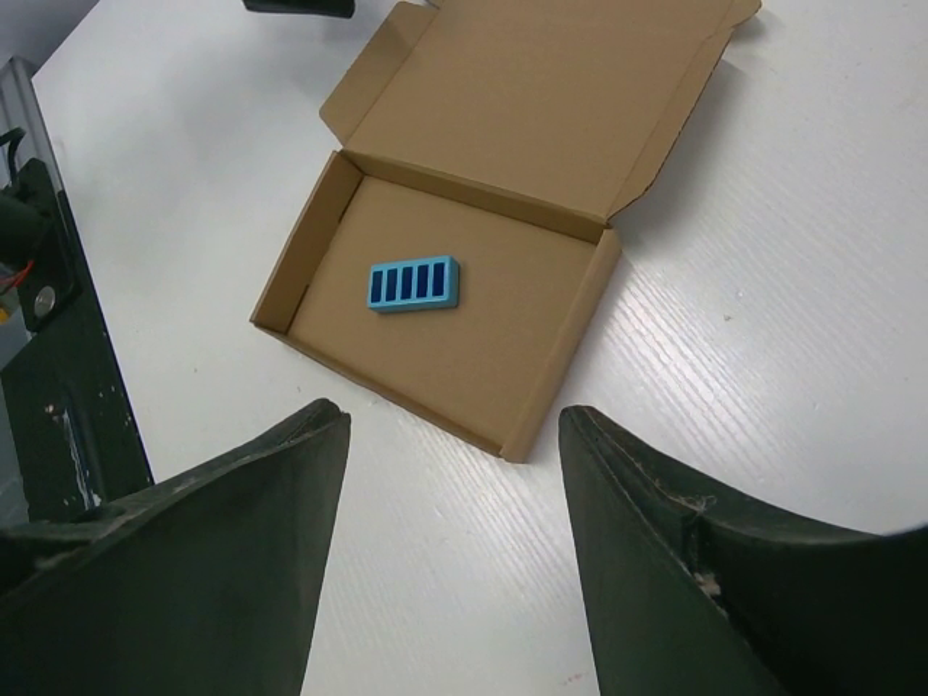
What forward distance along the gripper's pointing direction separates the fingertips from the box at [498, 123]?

Still 24.1 centimetres.

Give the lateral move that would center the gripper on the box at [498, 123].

2.5 centimetres to the right or so.

